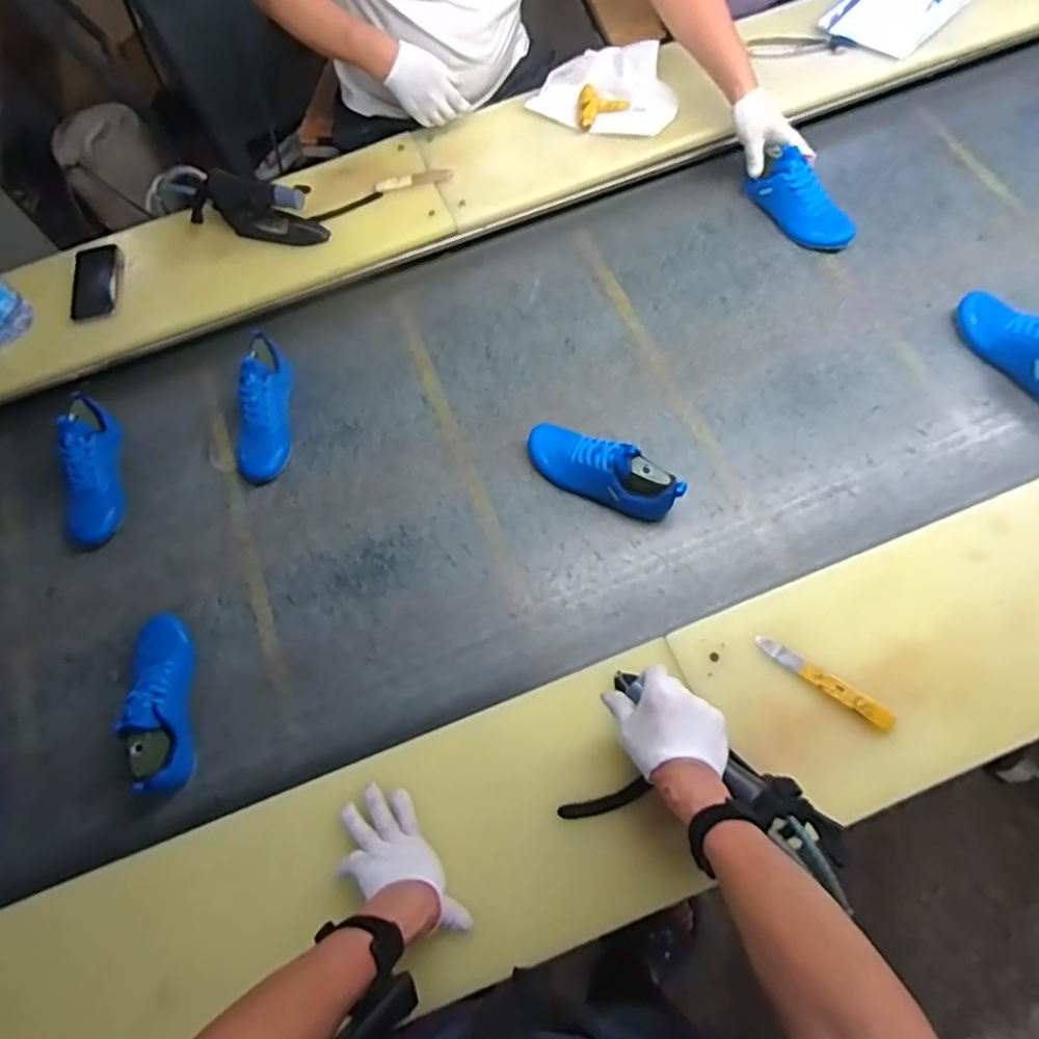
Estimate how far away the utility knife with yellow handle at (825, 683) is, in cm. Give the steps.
Opposite edges: (756, 636), (893, 725)
Real size parallel to the image plane ≈ 19.3 cm
Apparent size = √((893 - 756)² + (725 - 636)²) = 163 px
Focal length ≈ 640 px
Distance from the camera = focal length × real size / apparent size = 640 × 19.3 / 163 = 75.8 cm
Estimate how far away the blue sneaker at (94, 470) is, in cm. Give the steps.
Opposite edges: (79, 392), (91, 549)
Real size parallel to the image plane ≈ 24.1 cm
Apparent size = √((91 - 79)² + (549 - 392)²) = 157 px
Distance from the camera = focal length × real size / apparent size = 640 × 24.1 / 157 = 98.2 cm
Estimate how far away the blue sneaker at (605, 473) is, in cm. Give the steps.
Opposite edges: (529, 433), (682, 496)
Real size parallel to the image plane ≈ 23.4 cm
Apparent size = √((682 - 529)² + (496 - 433)²) = 165 px
Distance from the camera = focal length × real size / apparent size = 640 × 23.4 / 165 = 90.8 cm
